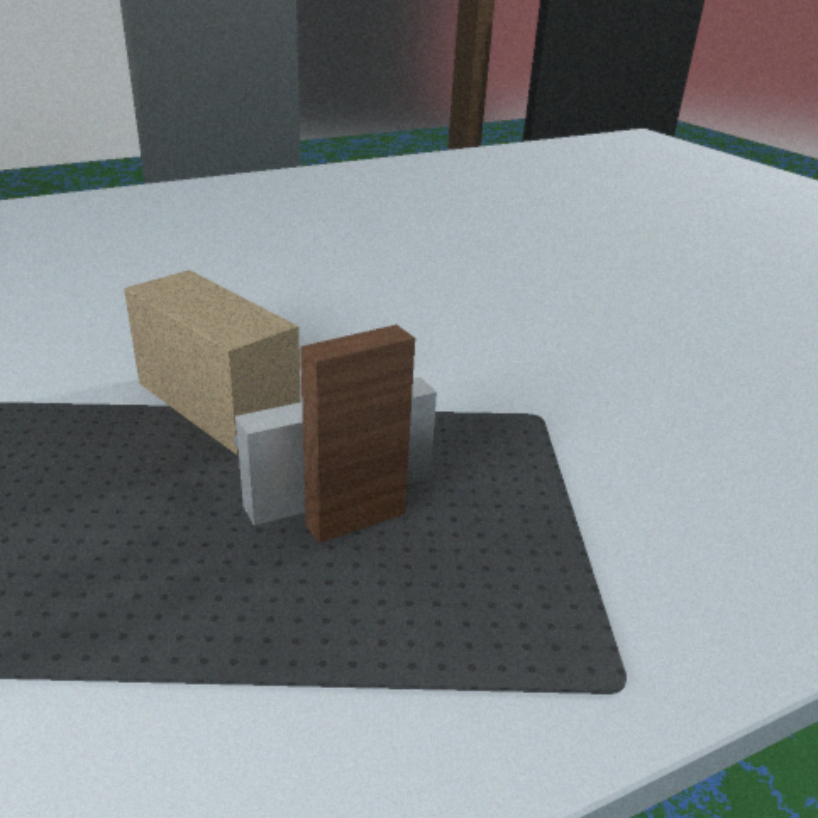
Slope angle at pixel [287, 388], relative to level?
90°.

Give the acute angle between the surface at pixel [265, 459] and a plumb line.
0°.

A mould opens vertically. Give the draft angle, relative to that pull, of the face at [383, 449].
0°.

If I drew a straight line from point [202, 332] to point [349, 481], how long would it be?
14.8 centimetres.

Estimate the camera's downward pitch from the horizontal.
30°.

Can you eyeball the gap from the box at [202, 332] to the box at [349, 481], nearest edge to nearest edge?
8.9 centimetres.

